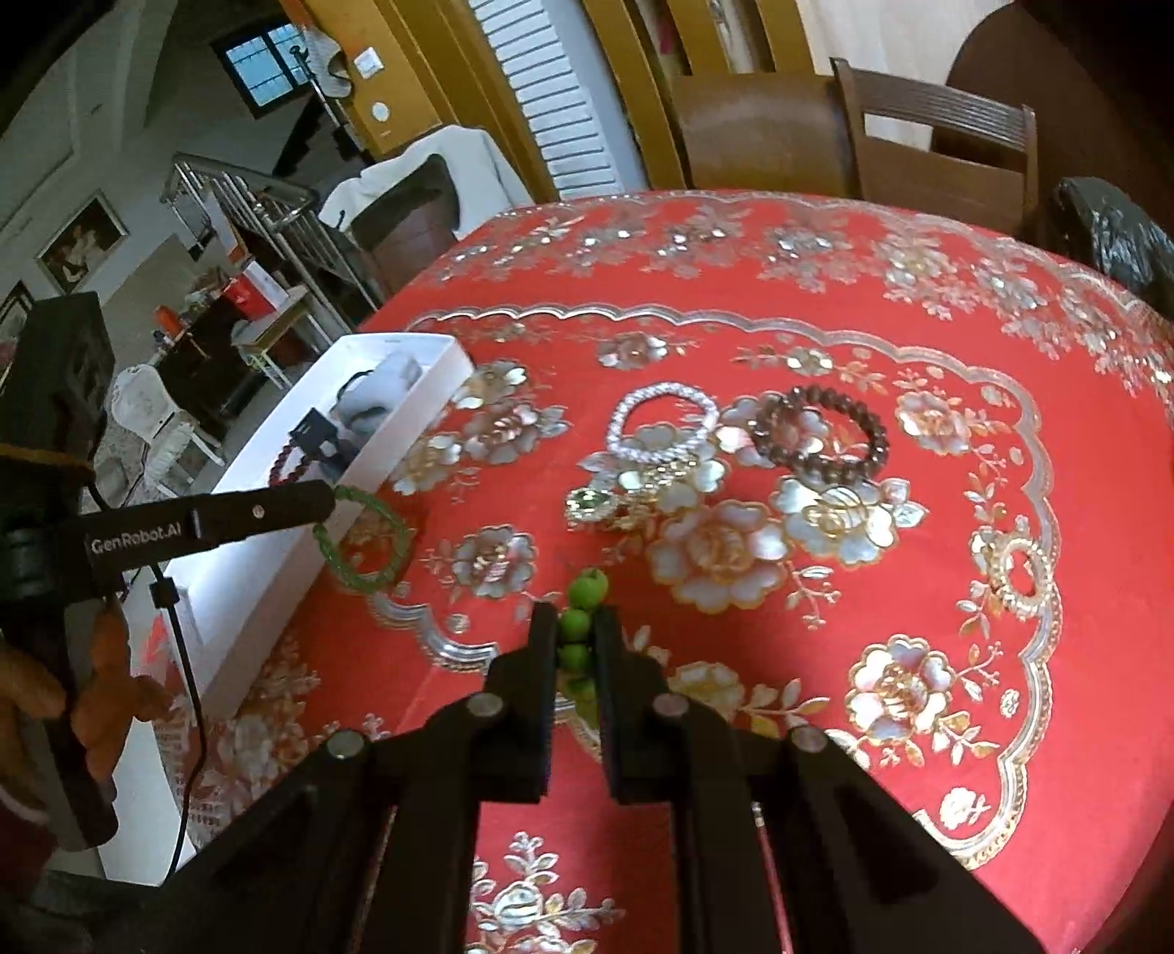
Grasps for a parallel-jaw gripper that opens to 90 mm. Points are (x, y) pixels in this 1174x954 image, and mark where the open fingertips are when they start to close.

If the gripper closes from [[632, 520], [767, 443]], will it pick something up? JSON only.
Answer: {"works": false, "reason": "misses"}

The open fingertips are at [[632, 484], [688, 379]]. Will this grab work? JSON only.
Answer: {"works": true}

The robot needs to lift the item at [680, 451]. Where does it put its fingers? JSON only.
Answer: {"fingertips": [[652, 486], [668, 377]]}

